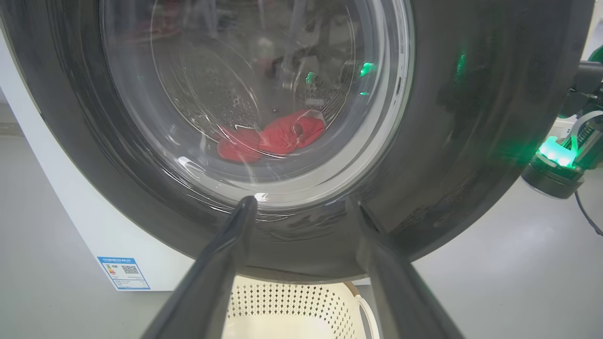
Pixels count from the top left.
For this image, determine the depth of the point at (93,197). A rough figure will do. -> The depth is 13 inches.
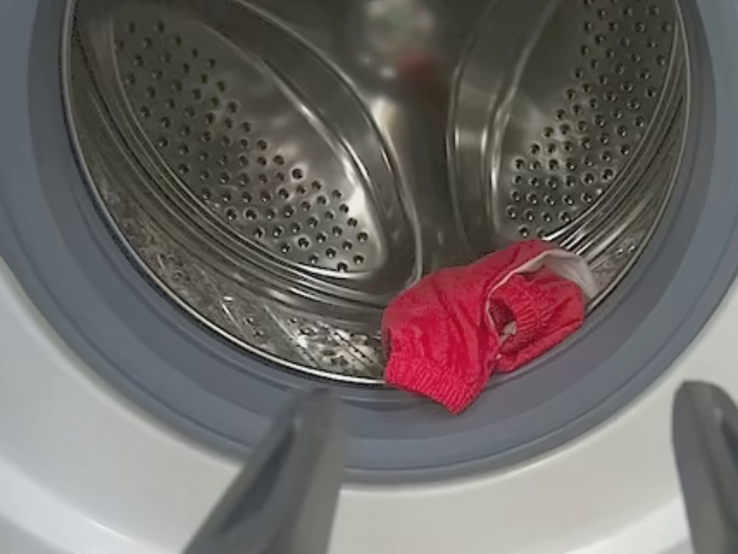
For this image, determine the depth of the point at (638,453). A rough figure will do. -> The depth is 16 inches.
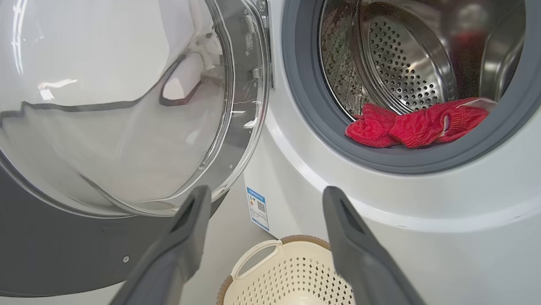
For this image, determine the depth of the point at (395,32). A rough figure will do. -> The depth is 25 inches.
